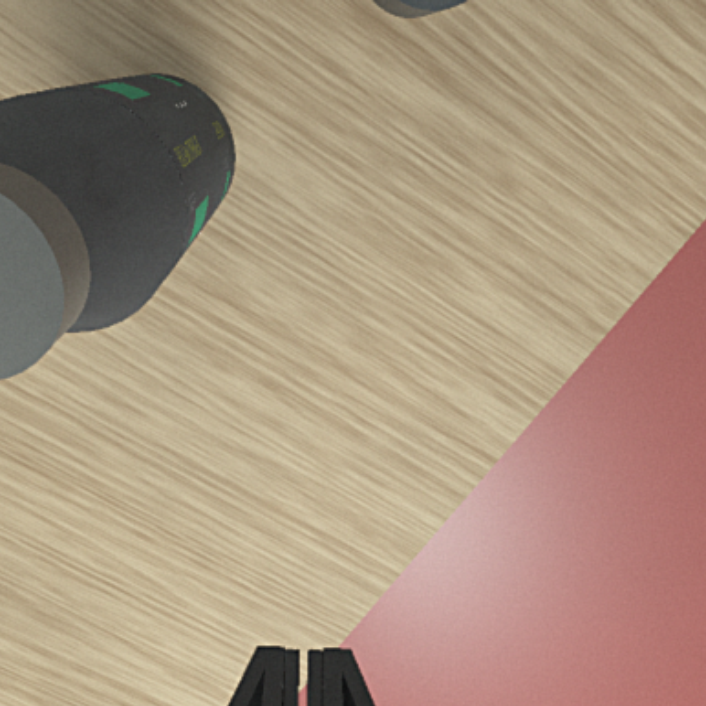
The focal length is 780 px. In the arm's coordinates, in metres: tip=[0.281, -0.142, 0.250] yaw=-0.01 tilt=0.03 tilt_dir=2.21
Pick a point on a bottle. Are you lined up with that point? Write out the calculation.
Bottle: pixel (28, 246)
Going straight down, the gripper lands at: (324, 317)
Gap right in the picture ≈ -0.040 m
Gap up in the picture ≈ 0.055 m
Picture right, in the arm's axes = (cos(yaw), sin(yaw)) = (cos(-0.01), sin(-0.01)) = (1.000, -0.010)
Picture up, in the arm's axes = (-sin(yaw), cos(yaw)) = (0.010, 1.000)
Move = gap right × picture right + gap up × picture up = -0.040 × (1.000, -0.010) + 0.055 × (0.010, 1.000) = (-0.039, 0.055) m
Goal = tip + move = (0.281, -0.142) + (-0.039, 0.055) = (0.242, -0.087) m
Length of the move = √((-0.039)² + 0.055²) = 0.067 m
Lined up (within 0.02 m)? 0.067 ≥ 0.02, so no
